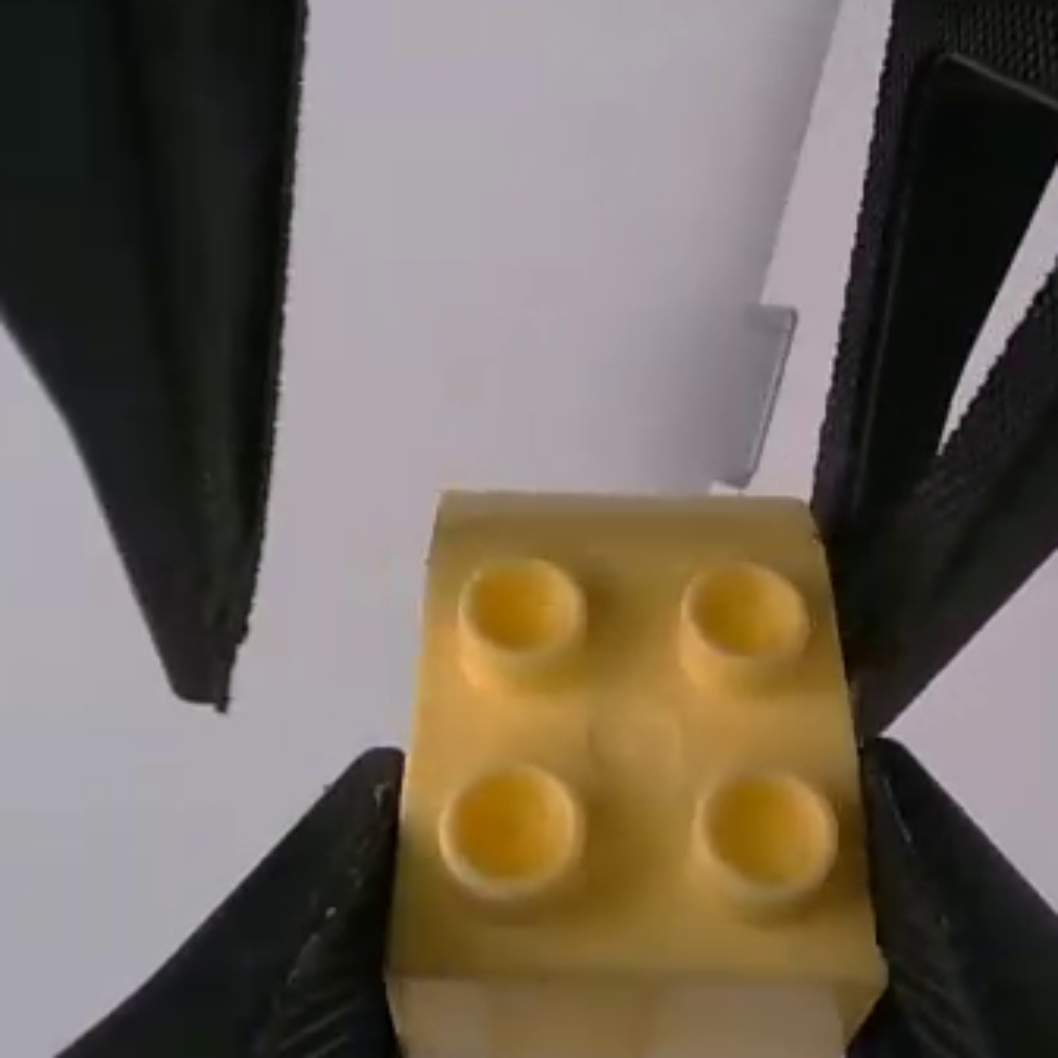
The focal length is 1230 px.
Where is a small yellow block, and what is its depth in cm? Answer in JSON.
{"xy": [632, 849], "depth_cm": 8.5}
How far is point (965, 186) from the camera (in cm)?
10.9
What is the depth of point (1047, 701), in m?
0.278
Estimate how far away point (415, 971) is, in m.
0.080
